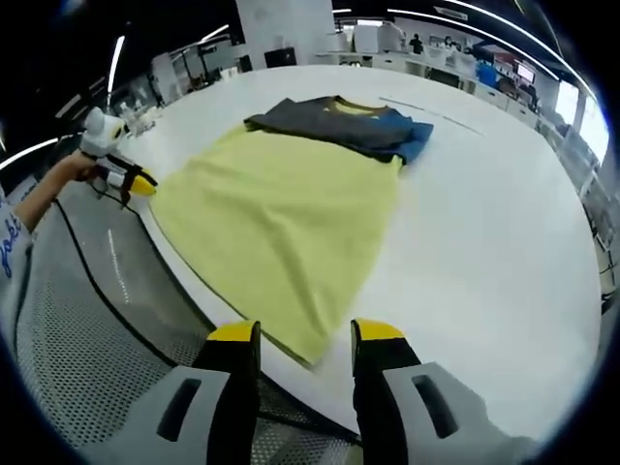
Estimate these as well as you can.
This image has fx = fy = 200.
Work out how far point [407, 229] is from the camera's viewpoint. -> Around 18.0 centimetres
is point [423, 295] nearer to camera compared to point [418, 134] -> Yes
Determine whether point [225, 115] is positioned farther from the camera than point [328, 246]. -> Yes
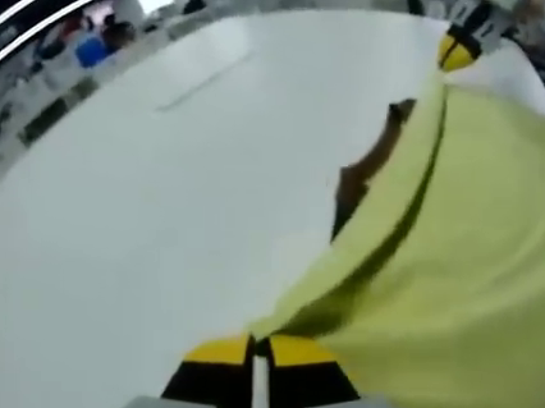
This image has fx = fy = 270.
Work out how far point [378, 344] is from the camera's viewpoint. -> Around 11.9 centimetres
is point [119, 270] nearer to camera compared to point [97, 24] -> Yes
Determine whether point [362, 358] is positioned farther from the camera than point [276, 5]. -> No
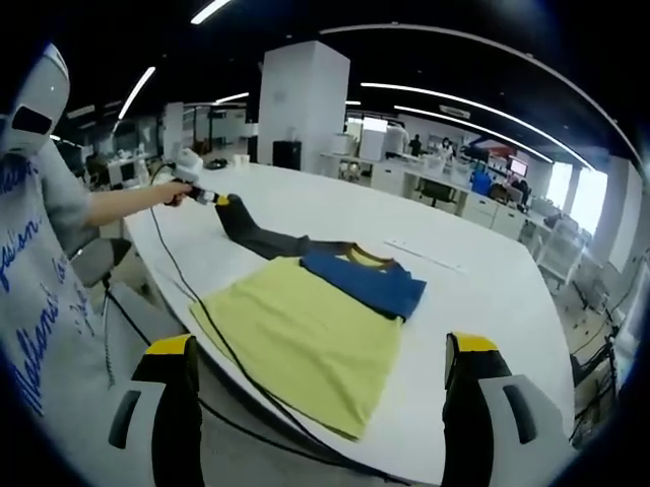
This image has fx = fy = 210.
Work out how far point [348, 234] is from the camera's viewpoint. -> Around 68.8 centimetres
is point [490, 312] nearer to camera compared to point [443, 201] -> Yes
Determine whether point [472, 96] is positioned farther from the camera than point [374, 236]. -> Yes
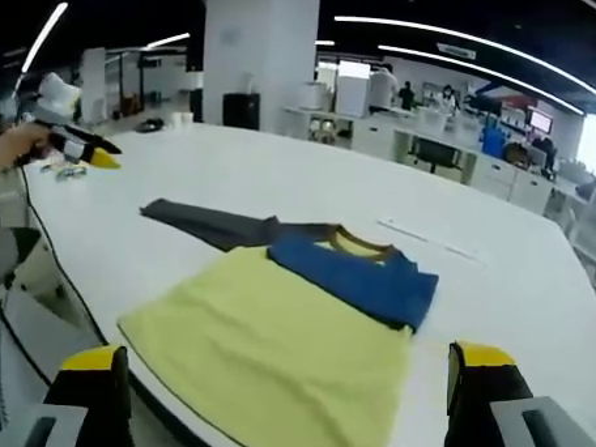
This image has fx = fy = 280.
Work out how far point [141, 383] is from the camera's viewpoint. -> Around 25.0 centimetres
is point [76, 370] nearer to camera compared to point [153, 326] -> Yes
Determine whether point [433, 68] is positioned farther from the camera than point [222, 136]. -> Yes
